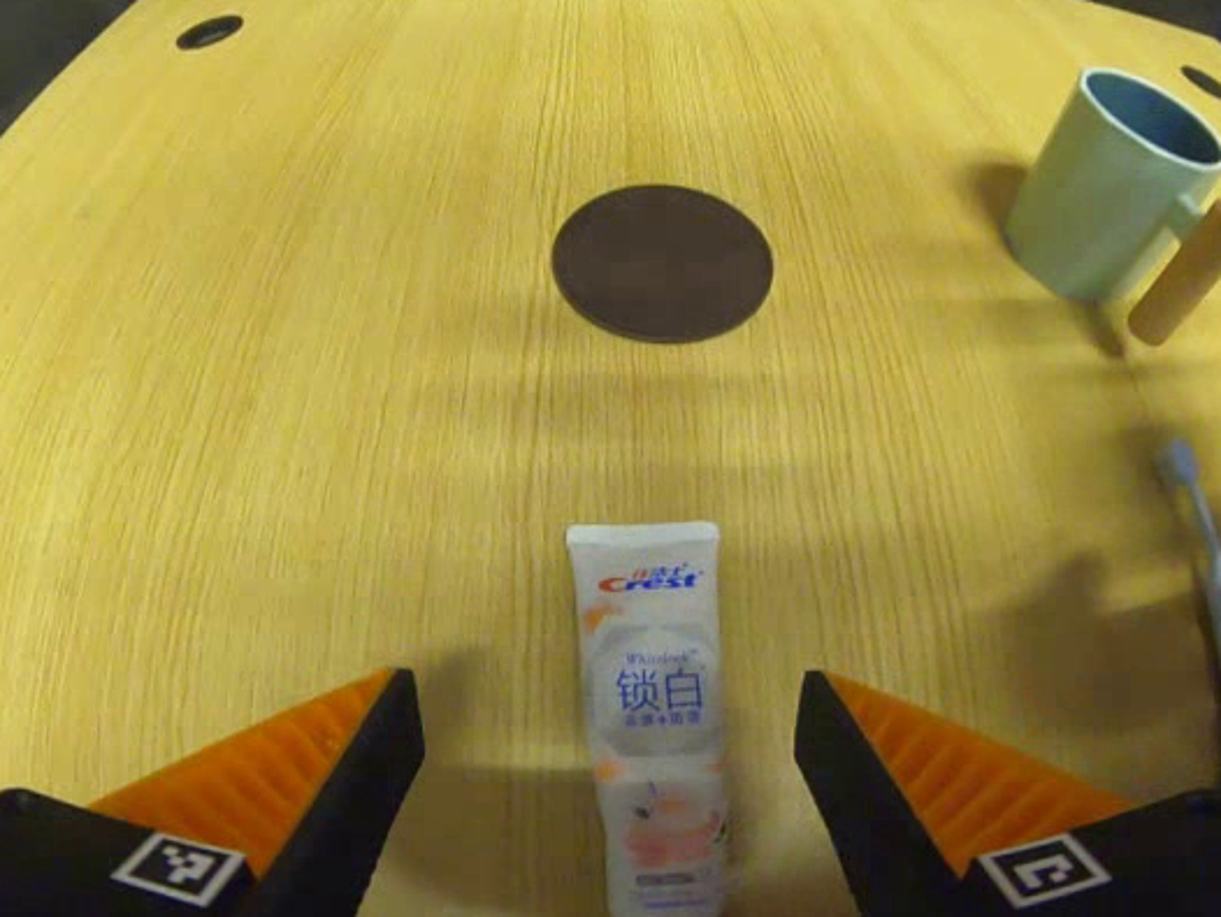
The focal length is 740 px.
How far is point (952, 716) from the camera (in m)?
0.21
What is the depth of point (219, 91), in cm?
41.3
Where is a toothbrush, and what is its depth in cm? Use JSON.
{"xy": [1215, 611], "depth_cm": 21.8}
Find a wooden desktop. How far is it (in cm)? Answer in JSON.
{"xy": [240, 333], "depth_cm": 30.2}
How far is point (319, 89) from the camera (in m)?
0.41
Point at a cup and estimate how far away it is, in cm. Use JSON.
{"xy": [1113, 182], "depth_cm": 25.9}
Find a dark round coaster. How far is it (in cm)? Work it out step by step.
Position in the image: (662, 263)
Endpoints: (551, 265), (774, 265)
Apparent size = 774 − 551 = 223 px
True size ≈ 9.8 cm
Distance = focal length × true size ÷ apparent size = 740 × 9.8 ÷ 223 = 32.5 cm
